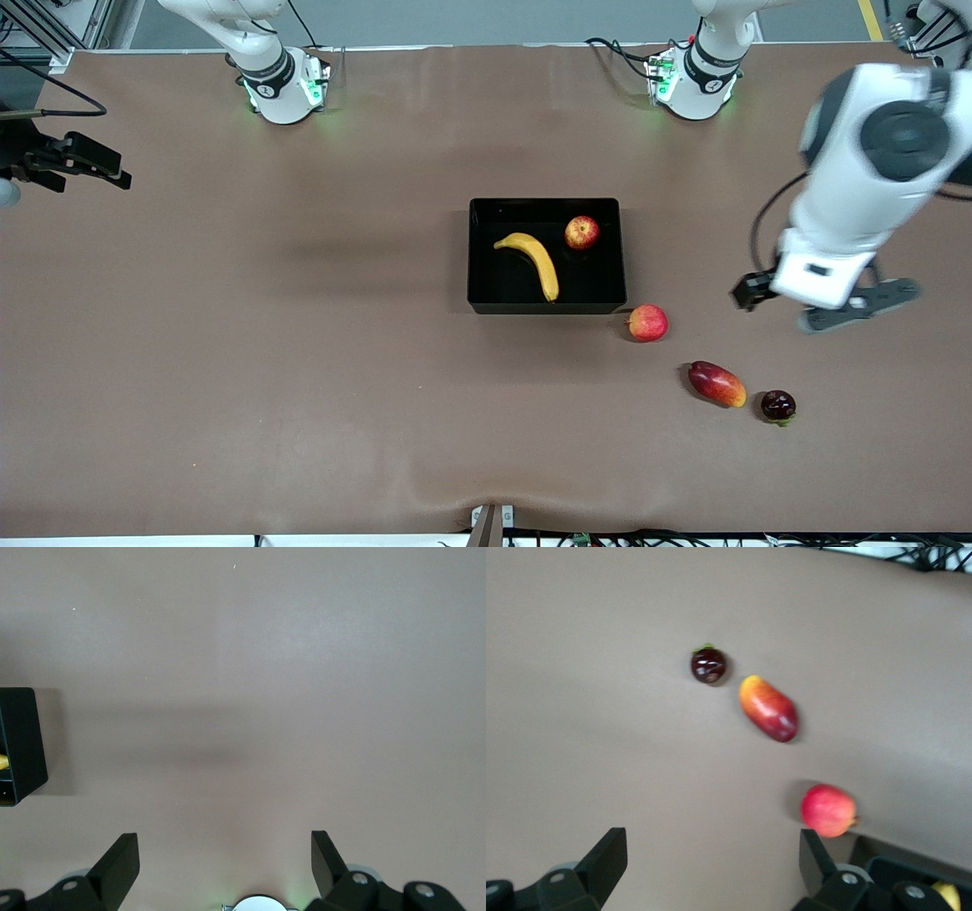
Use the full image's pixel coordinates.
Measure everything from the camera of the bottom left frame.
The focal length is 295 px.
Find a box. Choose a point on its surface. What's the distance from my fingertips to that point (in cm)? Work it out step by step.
Where the fingertips would meet: pixel (225, 837), depth ≈ 16.4 cm
Box: pixel (19, 744), depth ≈ 58.4 cm
Forward = object depth - fingertip depth = 58.4 - 16.4 = 42.0 cm
Right of the fingertips ≈ -44.2 cm
Down from the fingertips ≈ -3.1 cm
Straight-line distance = √(forward² + right² + down²) = √(42.0² + (-44.2)² + (-3.1)²) = 61.1 cm
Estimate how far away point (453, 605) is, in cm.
55.1
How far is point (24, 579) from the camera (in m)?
0.59
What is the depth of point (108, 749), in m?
0.66
